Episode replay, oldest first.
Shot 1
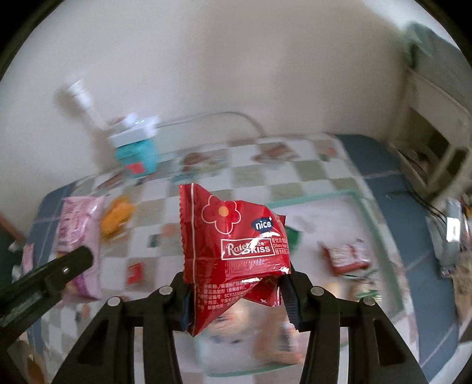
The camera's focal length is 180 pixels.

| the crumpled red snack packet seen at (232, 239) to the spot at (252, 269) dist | 0.016 metres |
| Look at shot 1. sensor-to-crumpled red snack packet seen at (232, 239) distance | 0.081 metres |
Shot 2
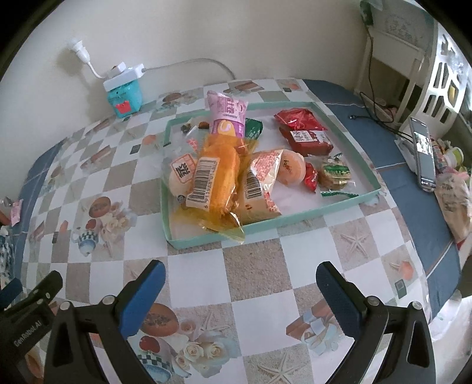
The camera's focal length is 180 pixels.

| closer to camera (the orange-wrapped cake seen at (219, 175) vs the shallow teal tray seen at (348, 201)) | the orange-wrapped cake |
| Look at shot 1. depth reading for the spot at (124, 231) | 0.301 metres |
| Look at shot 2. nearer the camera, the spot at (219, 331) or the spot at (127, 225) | the spot at (219, 331) |
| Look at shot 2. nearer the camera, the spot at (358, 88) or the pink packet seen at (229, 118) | the pink packet seen at (229, 118) |
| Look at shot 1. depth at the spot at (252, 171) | 0.366 metres |
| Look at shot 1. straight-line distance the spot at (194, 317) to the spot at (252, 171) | 0.323 metres |
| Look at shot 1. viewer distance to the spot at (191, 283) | 0.077 metres |
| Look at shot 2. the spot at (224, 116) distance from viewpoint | 0.211 metres |
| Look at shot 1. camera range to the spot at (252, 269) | 0.080 metres |
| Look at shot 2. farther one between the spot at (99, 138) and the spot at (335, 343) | the spot at (99, 138) |
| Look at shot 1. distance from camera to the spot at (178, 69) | 0.272 metres |
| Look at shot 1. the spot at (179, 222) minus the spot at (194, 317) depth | 0.233 metres |
